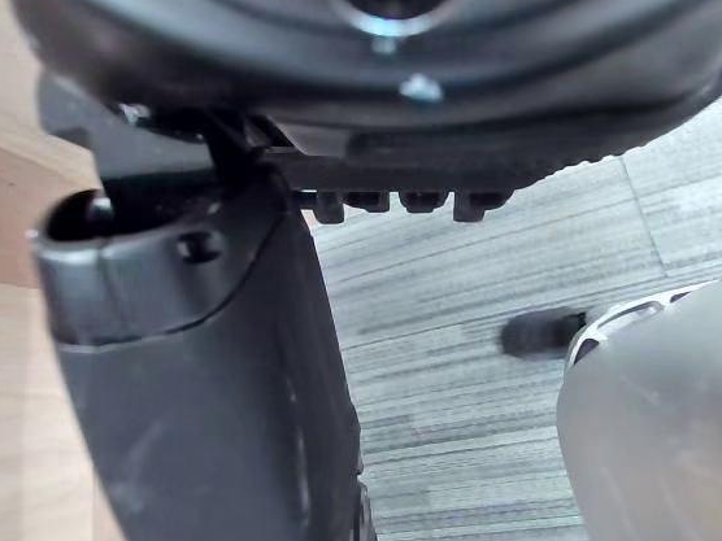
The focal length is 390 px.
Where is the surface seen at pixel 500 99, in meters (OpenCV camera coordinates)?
(0.018, -0.022, 0.052)

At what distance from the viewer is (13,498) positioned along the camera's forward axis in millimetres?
522

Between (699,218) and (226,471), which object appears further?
(699,218)

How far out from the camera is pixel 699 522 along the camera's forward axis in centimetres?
10.6

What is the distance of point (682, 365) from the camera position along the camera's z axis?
0.424ft

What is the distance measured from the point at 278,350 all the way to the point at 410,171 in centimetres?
4.5

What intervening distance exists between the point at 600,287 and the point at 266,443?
0.611 m

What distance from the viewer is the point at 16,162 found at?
1.250ft

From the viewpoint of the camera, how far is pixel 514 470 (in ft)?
1.801

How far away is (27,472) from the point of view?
21.58 inches

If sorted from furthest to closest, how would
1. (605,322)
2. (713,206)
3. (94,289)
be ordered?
(713,206)
(605,322)
(94,289)

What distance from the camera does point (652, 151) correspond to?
56.2 centimetres

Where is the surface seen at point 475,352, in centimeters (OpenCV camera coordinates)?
(17.7, 12.6, 59.8)

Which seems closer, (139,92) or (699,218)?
(139,92)

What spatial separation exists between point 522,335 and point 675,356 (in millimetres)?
453

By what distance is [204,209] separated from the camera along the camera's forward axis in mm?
50

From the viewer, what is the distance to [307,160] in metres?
0.080

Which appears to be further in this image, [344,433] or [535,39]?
[344,433]

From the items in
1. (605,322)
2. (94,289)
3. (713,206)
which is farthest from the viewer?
(713,206)

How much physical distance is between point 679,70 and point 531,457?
60.6cm

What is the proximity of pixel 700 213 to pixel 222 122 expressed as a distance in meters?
0.666

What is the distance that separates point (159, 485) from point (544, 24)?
0.072 meters

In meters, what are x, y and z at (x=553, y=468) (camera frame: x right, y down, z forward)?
(0.266, 0.274, 0.531)
